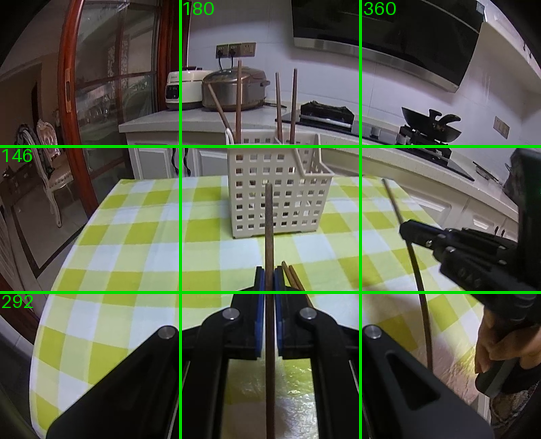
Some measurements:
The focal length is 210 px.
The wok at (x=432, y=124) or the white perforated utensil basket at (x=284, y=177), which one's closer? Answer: the white perforated utensil basket
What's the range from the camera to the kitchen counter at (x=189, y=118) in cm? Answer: 70.1 cm
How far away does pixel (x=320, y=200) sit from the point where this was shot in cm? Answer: 31.0 cm
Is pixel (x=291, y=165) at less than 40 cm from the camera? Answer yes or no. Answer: yes
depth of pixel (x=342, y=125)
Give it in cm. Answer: 70.4 cm
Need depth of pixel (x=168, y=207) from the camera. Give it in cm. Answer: 37.3 cm
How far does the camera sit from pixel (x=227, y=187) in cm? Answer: 44.4 cm
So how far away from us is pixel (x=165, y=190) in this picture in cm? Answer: 42.2 cm
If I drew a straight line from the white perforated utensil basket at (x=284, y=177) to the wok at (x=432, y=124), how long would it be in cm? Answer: 74.0 cm
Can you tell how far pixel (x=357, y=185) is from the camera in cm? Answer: 51.4 cm
